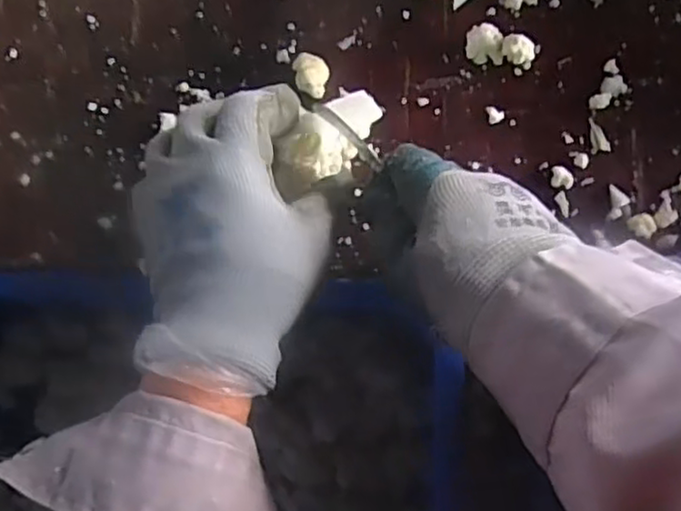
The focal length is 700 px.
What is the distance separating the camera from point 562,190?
1.250ft

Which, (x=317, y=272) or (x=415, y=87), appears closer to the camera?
(x=317, y=272)

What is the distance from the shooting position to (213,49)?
1.377 feet

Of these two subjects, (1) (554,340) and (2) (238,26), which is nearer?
(1) (554,340)

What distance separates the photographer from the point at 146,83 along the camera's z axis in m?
0.42

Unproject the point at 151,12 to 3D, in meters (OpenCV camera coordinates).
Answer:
(-0.114, -0.147, 0.427)

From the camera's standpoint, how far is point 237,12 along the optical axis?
0.42 meters

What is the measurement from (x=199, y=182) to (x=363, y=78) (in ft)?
0.45

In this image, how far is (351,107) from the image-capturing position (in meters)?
0.38

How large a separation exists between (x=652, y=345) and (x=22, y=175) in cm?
36.2

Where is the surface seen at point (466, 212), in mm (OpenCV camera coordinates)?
(53, -18, 295)

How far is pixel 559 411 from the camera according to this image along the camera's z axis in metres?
0.25

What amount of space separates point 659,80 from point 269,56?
21.8 centimetres

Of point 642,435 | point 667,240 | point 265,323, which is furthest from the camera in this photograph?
point 667,240

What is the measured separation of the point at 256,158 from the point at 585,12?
0.21m

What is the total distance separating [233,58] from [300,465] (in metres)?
0.35

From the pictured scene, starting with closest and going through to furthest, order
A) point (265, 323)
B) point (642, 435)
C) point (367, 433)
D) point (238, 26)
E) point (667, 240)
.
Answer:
point (642, 435)
point (265, 323)
point (667, 240)
point (238, 26)
point (367, 433)

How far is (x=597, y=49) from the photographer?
0.39 metres

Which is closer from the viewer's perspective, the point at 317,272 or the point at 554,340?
the point at 554,340

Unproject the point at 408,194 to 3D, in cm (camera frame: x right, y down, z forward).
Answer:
(3.1, -2.8, 31.9)

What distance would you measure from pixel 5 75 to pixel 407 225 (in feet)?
0.94

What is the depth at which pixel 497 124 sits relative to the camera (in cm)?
38.9

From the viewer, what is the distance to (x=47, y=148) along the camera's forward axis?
0.43 meters
